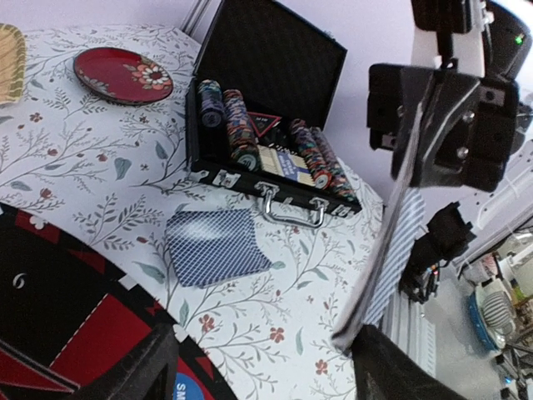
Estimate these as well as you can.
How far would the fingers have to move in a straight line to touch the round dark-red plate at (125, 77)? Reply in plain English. Straight-line range from the fingertips to the round dark-red plate at (125, 77): 41.4 centimeters.
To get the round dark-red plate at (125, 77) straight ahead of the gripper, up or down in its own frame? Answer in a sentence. In the tool frame, pointing straight at the round dark-red plate at (125, 77) requires the gripper to move up.
